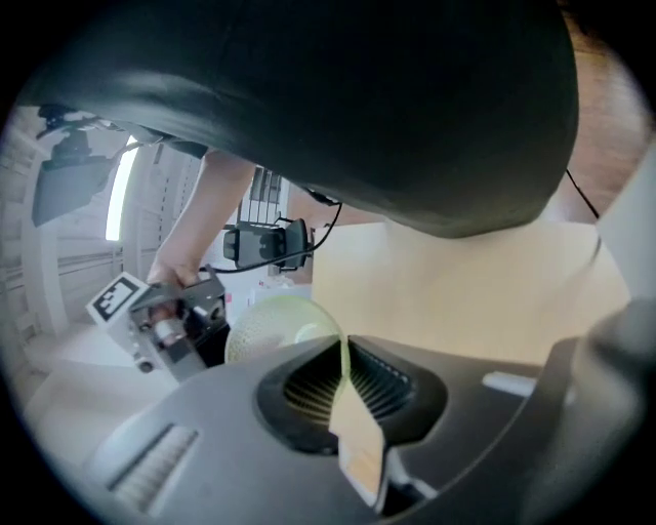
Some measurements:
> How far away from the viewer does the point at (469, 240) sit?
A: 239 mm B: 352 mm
A
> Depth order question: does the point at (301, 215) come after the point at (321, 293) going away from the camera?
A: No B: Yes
B
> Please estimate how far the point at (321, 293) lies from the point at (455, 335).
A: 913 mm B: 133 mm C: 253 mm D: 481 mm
D
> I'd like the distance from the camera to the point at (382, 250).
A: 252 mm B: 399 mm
B
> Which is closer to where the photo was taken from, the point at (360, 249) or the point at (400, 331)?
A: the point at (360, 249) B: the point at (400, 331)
B
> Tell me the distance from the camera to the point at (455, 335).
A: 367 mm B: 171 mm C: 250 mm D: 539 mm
C
